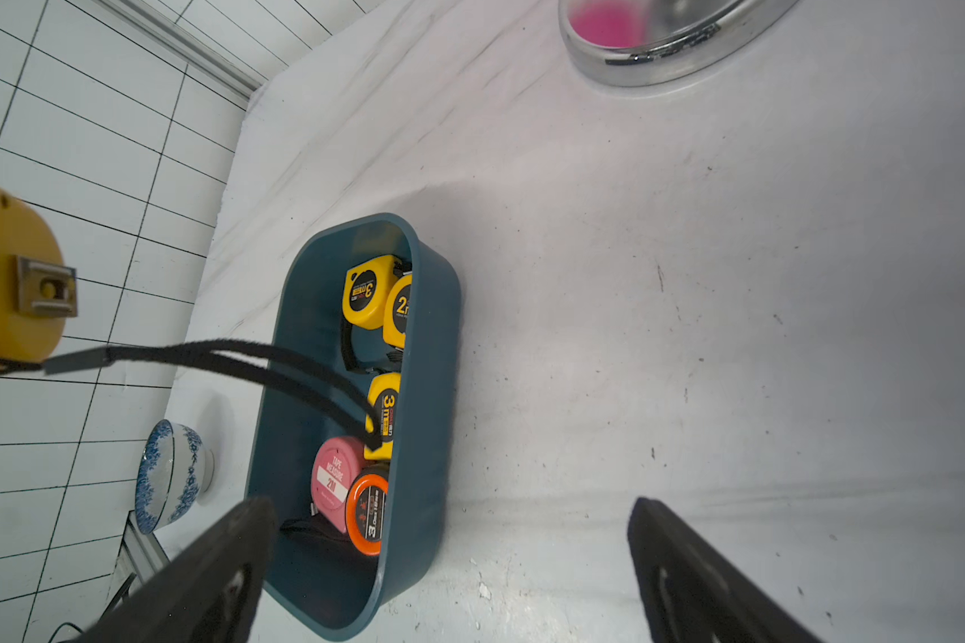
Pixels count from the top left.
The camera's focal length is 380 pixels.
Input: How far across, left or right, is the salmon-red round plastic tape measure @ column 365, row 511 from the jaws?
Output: Best guess: 0.058 metres to the left.
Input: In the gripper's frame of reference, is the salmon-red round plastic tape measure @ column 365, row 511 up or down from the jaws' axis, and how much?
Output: You'd move 0.140 metres down.
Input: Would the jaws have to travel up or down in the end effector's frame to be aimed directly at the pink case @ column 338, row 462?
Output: You'd move down.
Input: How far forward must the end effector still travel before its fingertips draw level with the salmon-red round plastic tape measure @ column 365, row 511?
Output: Something like 0.105 metres.
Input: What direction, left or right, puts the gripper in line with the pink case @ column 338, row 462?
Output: Left for the pink case.
